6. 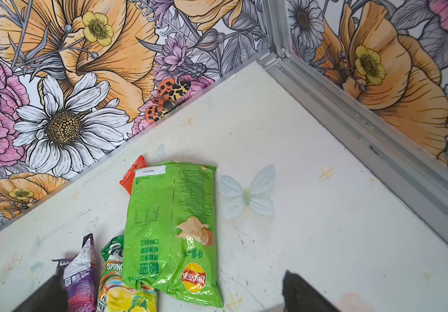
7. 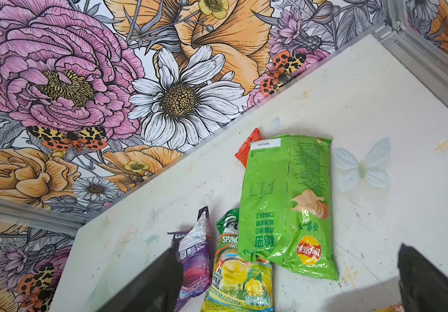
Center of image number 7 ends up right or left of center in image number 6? left
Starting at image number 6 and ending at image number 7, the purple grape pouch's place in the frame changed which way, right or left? right
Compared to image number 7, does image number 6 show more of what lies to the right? yes
